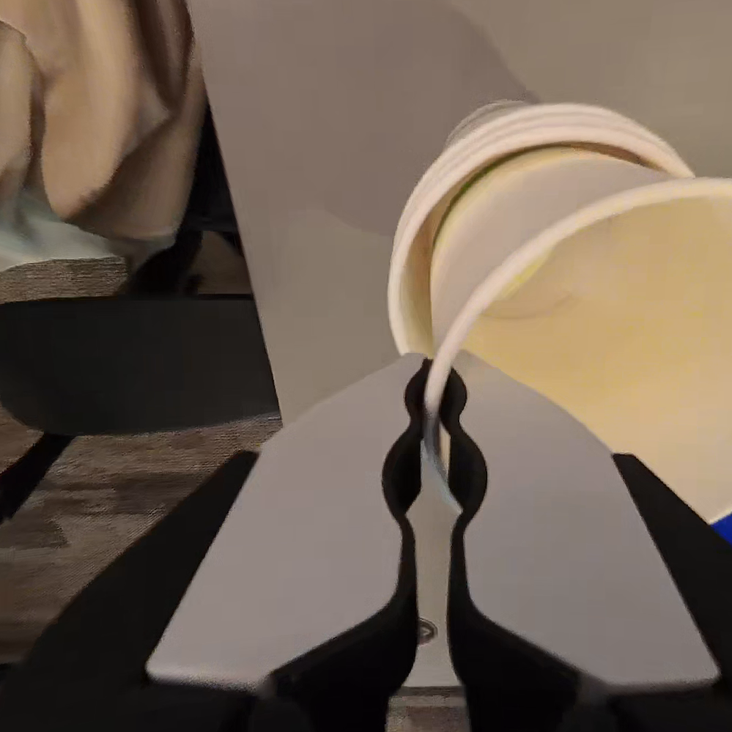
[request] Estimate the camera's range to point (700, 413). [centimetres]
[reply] 14.3 cm
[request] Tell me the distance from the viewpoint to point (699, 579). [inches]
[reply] 2.7 in
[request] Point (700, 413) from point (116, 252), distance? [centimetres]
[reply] 44.2 cm
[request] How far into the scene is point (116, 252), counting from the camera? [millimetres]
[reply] 479 mm
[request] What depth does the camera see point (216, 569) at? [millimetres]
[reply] 77 mm
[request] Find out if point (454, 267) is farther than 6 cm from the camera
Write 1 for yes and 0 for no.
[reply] 1
